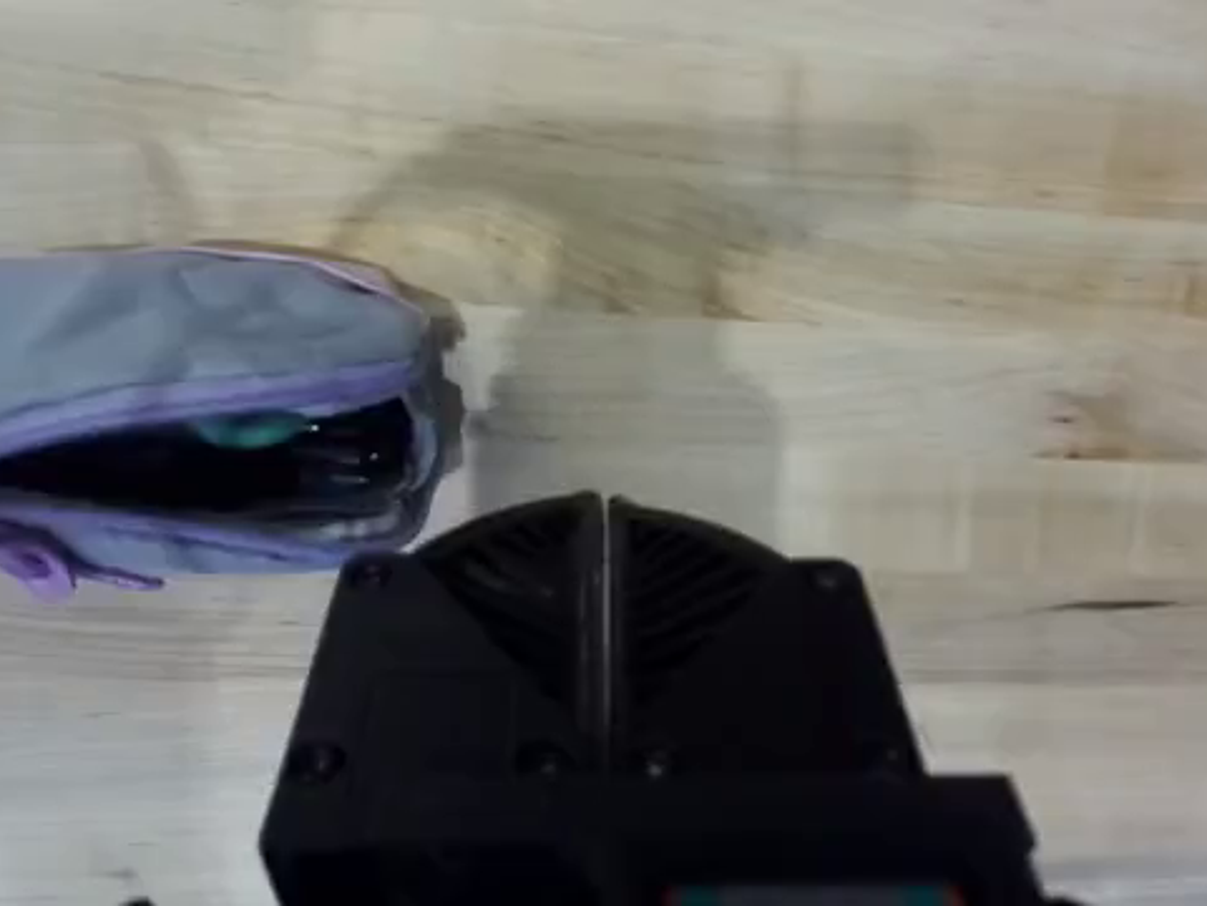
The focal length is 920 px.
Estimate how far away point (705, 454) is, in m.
0.33
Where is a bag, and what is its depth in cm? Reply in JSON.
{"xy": [132, 416], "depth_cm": 22.0}
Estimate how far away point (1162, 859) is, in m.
0.39
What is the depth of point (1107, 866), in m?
0.39
